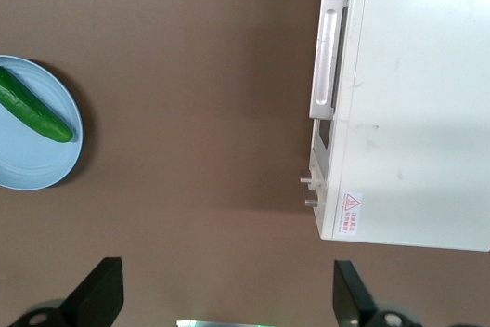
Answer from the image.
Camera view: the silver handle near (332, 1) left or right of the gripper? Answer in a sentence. In the photo, the silver handle near (332, 1) is found to the right of the gripper.
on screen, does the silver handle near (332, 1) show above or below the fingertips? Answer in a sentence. The silver handle near (332, 1) appears above the fingertips in the image.
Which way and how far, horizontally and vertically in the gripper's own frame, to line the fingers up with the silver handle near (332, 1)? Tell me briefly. Move 0.09 m to the right and 0.16 m up.
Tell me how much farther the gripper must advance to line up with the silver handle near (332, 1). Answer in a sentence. Along where the gripper points, the separation between its tips and the silver handle near (332, 1) is 0.23 m.
